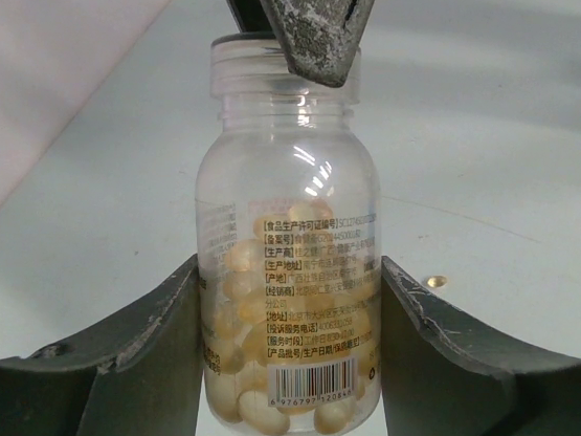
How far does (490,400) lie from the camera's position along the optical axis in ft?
0.184

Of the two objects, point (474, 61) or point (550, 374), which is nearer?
point (550, 374)

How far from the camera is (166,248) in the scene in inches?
18.64

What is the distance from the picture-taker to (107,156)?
1.884 feet

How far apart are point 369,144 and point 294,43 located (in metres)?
0.370

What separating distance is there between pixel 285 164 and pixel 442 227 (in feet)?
1.031

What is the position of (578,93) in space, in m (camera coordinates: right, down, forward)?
(0.270, -0.116, 0.410)

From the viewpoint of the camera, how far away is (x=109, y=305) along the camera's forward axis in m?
0.460

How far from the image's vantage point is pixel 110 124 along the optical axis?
0.604 m

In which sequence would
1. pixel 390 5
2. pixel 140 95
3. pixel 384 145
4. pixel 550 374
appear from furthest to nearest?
pixel 140 95 → pixel 390 5 → pixel 384 145 → pixel 550 374

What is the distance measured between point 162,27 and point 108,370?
0.710 m

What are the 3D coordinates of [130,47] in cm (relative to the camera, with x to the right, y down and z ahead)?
(-24.2, -25.8, 68.0)

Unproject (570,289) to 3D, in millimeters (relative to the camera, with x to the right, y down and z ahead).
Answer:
(212, 54, 334)

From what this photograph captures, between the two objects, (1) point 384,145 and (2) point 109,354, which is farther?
(1) point 384,145

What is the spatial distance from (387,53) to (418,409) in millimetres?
485

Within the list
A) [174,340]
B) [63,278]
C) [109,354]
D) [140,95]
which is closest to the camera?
[109,354]

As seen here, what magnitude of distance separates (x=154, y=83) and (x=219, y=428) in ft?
1.490

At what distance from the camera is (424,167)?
1.393 ft

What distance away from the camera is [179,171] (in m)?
0.522

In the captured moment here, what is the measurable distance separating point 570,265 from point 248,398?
322mm

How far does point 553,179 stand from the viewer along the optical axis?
37.9 centimetres

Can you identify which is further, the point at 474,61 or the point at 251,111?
the point at 474,61

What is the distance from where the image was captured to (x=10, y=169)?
588 millimetres
